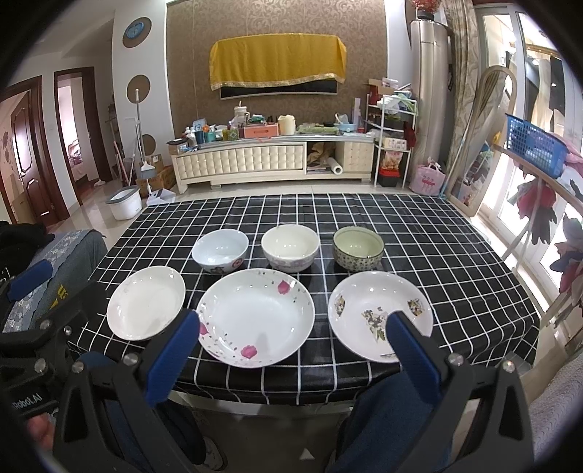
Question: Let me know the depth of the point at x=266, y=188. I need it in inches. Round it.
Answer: About 71 in.

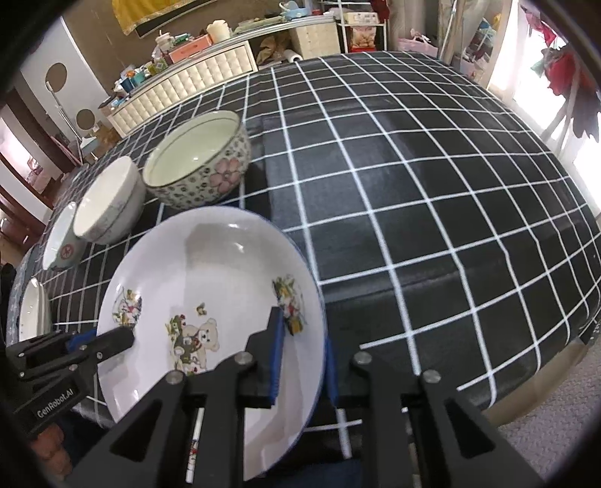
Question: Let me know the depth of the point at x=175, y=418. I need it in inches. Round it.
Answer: About 2 in.

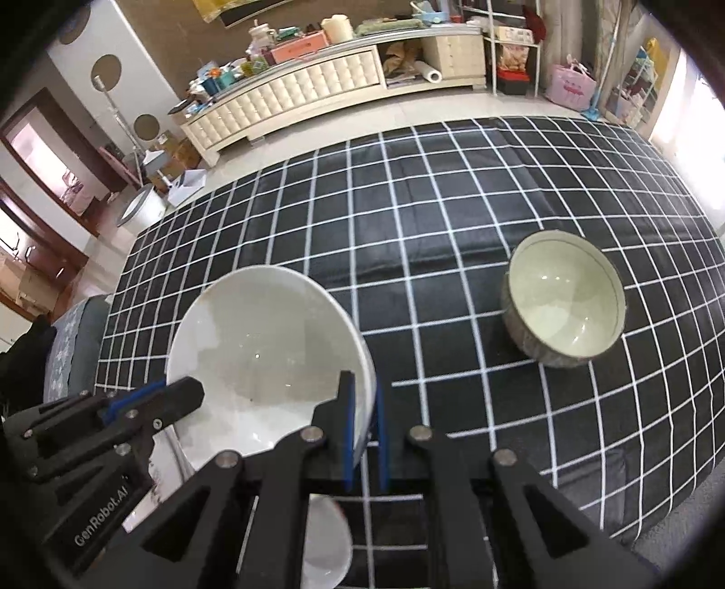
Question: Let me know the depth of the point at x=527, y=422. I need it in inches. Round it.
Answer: About 7 in.

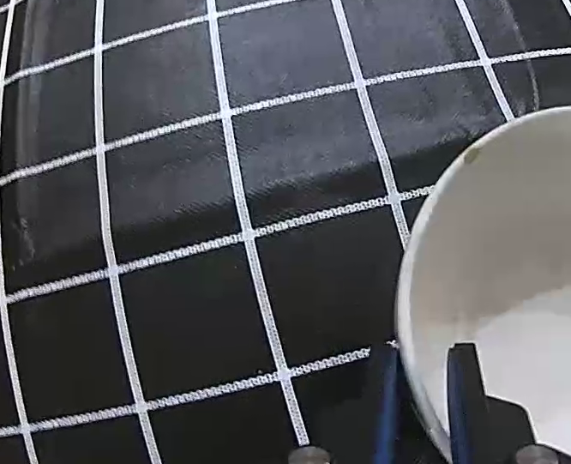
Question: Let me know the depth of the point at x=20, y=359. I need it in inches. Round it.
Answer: About 7 in.

